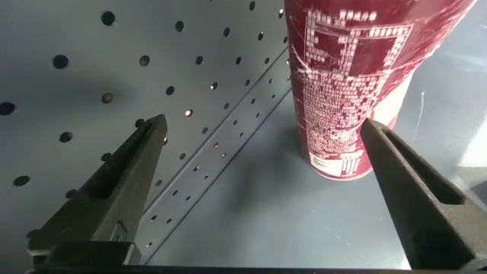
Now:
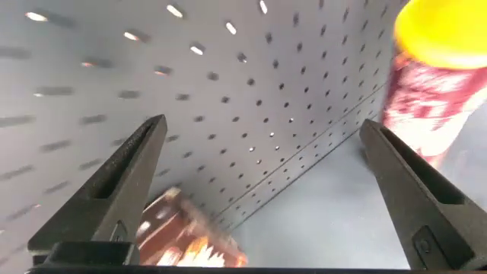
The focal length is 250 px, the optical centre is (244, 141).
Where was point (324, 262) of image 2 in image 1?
out of view
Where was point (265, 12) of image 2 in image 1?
out of view
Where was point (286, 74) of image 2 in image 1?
out of view
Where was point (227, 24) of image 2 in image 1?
out of view
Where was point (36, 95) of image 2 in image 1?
out of view
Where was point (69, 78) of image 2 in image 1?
out of view
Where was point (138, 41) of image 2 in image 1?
out of view
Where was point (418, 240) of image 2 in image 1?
on the gripper
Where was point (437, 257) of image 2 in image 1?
on the gripper
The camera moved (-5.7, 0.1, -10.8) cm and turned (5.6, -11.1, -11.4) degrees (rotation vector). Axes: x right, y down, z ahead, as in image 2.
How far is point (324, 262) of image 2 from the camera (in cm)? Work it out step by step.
In image 1: out of view, so can't triangulate
Depth ≈ 27.2 cm
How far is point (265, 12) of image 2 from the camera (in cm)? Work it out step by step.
In image 1: out of view, so can't triangulate
Depth ≈ 16.0 cm
